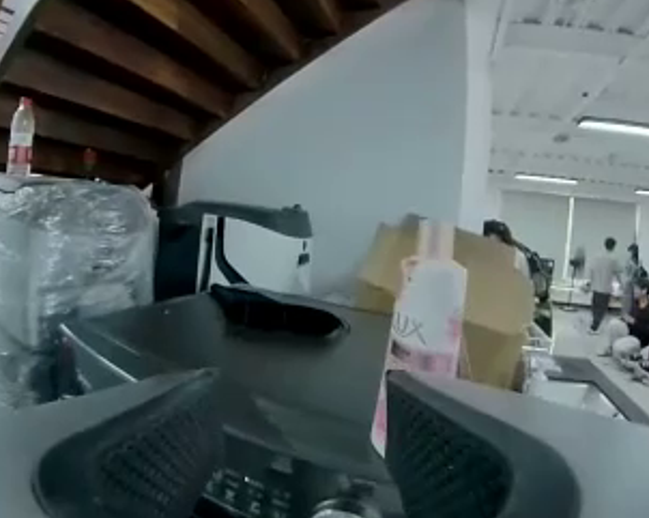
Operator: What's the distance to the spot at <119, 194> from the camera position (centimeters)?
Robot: 79.8 cm or so.
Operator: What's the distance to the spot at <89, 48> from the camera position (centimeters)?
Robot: 91.1 cm or so.
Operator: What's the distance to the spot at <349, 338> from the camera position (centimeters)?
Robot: 60.2 cm or so.
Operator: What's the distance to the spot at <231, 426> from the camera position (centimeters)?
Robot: 30.2 cm or so.
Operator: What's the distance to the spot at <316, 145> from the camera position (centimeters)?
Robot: 170.1 cm or so.
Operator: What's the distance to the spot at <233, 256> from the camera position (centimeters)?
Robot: 130.8 cm or so.
